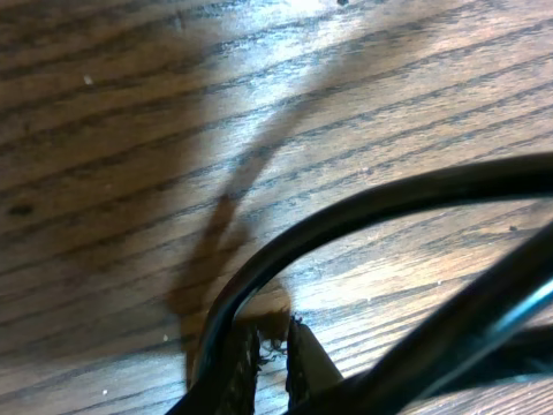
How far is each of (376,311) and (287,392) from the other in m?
0.035

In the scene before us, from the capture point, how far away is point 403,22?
3.09 inches

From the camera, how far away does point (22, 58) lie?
0.060 meters

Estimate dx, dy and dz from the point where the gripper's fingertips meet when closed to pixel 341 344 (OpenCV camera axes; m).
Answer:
(0.021, 0.006, 0.014)

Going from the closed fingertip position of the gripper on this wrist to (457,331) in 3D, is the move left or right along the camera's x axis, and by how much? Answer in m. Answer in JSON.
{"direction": "right", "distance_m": 0.024}

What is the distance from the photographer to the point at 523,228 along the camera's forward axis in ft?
0.381

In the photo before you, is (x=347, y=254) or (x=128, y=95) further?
(x=347, y=254)

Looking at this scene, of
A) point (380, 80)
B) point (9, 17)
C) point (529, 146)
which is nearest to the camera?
point (9, 17)

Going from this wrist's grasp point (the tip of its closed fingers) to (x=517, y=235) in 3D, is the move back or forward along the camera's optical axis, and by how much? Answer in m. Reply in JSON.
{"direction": "forward", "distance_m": 0.021}

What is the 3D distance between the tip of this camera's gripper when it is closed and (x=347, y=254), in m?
0.030

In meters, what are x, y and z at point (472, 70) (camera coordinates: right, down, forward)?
(0.047, -0.032, 0.089)

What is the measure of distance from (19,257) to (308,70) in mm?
68

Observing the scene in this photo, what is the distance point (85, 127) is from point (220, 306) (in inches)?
1.83

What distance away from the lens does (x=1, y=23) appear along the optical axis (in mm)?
58

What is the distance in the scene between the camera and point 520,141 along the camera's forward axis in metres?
0.102

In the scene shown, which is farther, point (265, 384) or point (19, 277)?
point (265, 384)

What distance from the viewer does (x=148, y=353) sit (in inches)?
3.49

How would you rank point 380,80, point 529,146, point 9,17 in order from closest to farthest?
1. point 9,17
2. point 380,80
3. point 529,146

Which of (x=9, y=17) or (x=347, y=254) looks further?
(x=347, y=254)

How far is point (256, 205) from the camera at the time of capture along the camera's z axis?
0.273 feet

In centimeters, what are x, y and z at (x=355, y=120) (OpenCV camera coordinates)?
(1.7, -1.9, 8.3)

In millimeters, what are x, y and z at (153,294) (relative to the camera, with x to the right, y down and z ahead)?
(-28, 19, 83)

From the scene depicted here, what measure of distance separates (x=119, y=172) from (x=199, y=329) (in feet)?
0.141

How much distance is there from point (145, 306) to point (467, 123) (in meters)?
0.089

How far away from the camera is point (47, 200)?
0.069 metres

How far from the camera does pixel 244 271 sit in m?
0.083

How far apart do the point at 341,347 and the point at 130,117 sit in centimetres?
8.5
